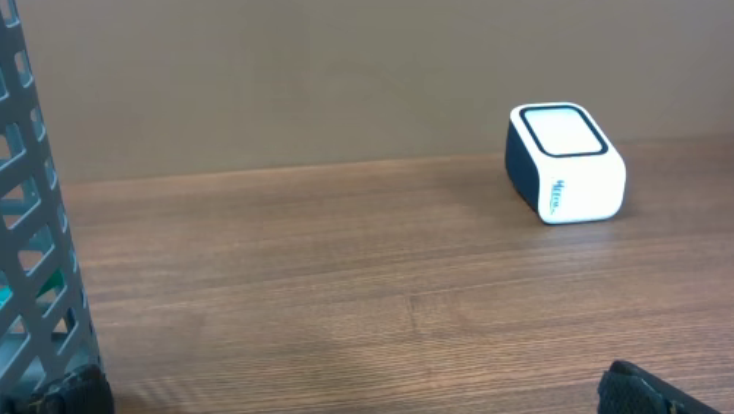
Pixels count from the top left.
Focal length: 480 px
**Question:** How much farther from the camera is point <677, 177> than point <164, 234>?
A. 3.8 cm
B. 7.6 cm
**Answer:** B

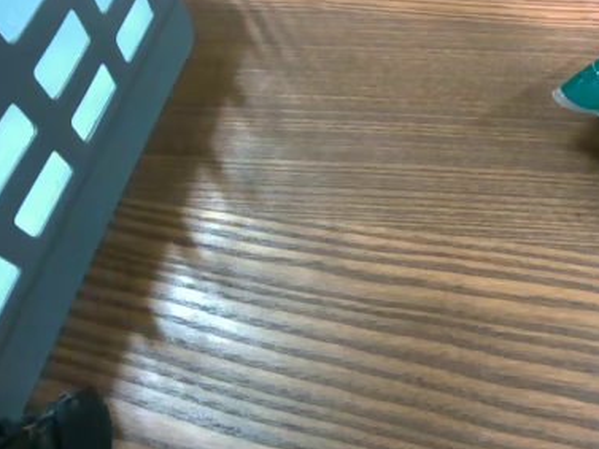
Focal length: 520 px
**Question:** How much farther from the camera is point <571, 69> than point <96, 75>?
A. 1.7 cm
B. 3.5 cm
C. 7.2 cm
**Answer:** B

